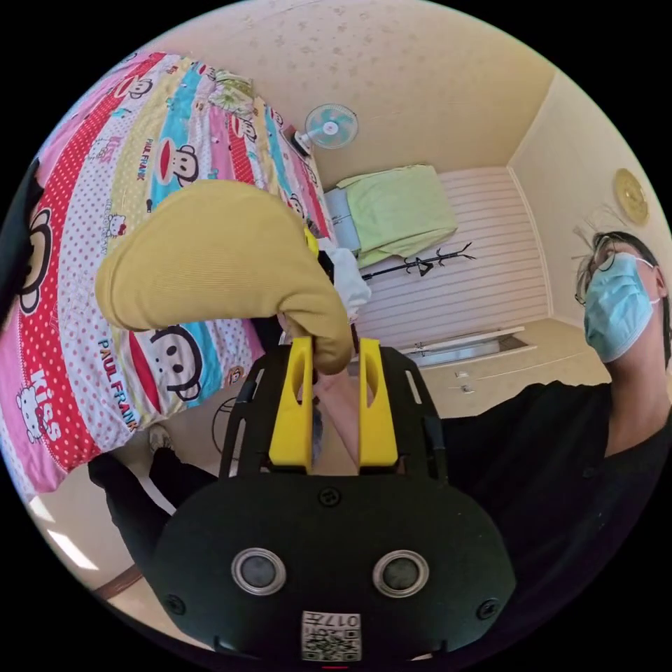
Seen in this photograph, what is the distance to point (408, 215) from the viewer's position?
164.0 centimetres

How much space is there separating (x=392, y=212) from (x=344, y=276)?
161.2 cm

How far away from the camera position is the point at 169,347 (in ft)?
0.941

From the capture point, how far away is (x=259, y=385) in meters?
0.088

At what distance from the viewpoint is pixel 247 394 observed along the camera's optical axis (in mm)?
83

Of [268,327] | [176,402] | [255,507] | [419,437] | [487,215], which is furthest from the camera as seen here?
[487,215]

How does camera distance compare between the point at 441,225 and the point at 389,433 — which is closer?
the point at 389,433

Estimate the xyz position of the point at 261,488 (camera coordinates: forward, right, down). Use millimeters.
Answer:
(46, -22, 43)

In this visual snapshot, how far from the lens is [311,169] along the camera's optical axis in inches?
39.74

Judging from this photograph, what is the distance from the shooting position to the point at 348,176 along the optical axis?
156.6 cm

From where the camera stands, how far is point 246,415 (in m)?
0.074

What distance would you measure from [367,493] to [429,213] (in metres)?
2.225

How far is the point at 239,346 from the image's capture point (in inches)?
17.69

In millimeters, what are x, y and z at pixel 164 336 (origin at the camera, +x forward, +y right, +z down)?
(282, -321, -12)

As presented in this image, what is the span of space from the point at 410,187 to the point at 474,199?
2.672 ft

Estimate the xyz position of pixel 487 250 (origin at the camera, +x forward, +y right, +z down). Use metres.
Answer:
(1.673, 1.654, -1.014)

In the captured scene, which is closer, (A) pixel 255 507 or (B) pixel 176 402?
(A) pixel 255 507

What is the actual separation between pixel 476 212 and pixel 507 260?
64.4 cm

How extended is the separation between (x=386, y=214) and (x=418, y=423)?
6.932 ft

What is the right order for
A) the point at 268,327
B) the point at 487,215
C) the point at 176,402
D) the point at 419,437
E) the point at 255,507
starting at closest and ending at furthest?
the point at 255,507 < the point at 419,437 < the point at 176,402 < the point at 268,327 < the point at 487,215

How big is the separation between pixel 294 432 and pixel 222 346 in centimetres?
41.5

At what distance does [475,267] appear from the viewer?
1.762m

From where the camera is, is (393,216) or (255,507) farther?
(393,216)
